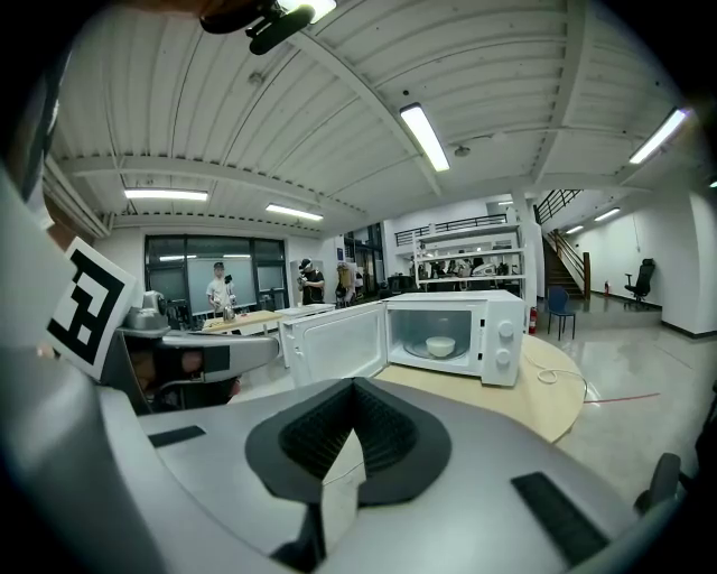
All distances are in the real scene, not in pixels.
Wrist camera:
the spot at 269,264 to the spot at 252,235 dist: 90 centimeters
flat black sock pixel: Not found
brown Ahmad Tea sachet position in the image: No brown Ahmad Tea sachet in this image
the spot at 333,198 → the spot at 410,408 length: 392 centimeters
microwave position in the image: 503,335
